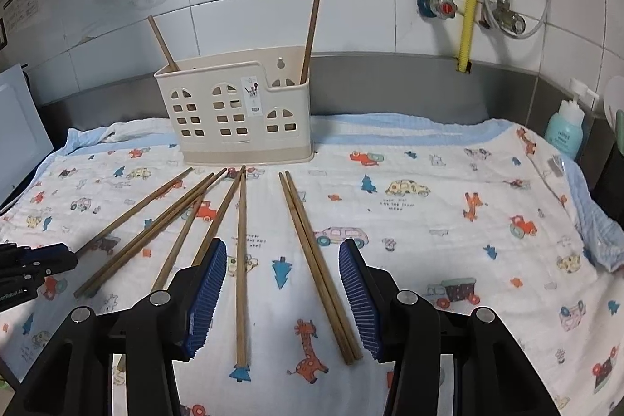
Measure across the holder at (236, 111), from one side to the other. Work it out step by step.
Real size ≈ 15.6 cm
Opposite edges: (228, 52), (240, 164)
Apparent size = √((240 − 228)² + (164 − 52)²) = 113 px
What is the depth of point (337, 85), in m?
0.425
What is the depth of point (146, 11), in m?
0.396
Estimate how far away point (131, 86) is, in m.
0.462
